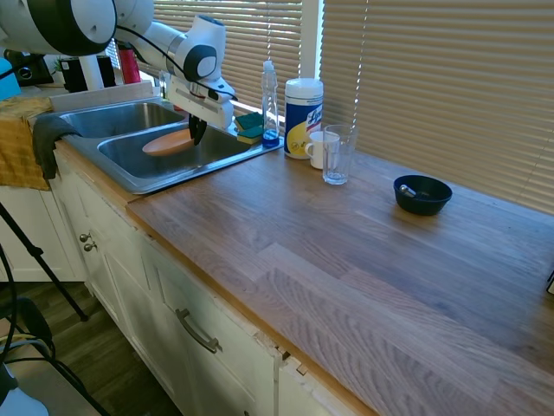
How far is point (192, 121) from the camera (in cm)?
96.7
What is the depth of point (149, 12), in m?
0.545
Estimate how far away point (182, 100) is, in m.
0.938
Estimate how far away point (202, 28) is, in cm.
76.1
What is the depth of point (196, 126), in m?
0.968
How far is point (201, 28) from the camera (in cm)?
76.1
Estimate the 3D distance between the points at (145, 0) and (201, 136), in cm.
48.4
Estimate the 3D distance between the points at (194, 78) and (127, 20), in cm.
25.0
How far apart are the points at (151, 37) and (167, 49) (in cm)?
4.7
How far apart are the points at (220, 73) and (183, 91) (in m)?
0.126
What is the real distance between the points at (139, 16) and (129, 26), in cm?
2.2
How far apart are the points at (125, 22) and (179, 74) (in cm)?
23.9
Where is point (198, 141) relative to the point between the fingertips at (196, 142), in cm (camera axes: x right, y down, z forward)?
1.0, -0.1, -0.9
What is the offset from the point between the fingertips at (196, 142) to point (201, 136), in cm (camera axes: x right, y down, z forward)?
1.9, -1.4, -1.7
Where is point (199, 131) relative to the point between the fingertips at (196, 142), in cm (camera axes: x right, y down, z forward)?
2.0, -2.4, -4.3
